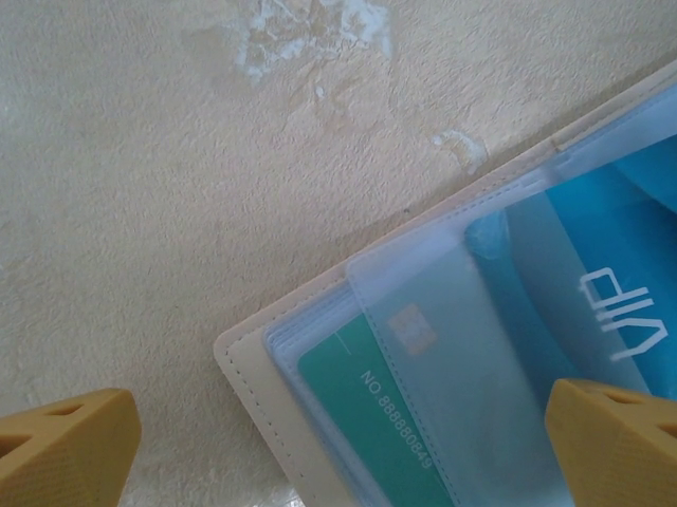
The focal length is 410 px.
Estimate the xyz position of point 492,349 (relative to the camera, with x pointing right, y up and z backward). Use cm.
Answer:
(4.1, -2.5, -10.6)

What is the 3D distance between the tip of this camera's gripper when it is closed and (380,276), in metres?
0.03

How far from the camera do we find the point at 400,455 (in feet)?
0.36

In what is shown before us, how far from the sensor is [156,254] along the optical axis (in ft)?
0.35

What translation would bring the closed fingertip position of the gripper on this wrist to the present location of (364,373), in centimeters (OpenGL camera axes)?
(0.7, 0.2, -1.4)

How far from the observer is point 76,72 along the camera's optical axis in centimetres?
10.6

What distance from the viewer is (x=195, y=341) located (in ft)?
0.35

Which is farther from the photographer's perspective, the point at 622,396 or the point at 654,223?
the point at 654,223

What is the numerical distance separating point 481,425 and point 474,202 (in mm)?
58

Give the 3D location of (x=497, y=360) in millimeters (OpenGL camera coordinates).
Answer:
(42, -28, -106)

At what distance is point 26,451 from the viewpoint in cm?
6.5

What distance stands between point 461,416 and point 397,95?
8.6cm

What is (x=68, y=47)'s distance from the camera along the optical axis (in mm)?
106

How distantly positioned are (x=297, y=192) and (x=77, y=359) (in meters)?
0.07

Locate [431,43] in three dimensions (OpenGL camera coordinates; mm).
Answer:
(26, 55, -109)

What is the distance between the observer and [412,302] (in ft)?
0.35

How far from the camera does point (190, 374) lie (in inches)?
4.20

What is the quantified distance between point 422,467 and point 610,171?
0.09 meters

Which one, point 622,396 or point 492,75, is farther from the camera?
point 492,75

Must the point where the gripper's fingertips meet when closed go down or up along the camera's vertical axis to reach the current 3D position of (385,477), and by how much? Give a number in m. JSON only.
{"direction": "down", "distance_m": 0.027}

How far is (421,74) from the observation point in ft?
0.36

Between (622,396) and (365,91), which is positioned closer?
(622,396)

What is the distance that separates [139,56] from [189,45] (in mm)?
14

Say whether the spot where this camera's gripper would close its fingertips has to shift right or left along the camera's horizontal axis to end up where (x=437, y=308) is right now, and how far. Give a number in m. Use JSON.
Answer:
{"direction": "right", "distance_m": 0.026}

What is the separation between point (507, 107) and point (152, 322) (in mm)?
110
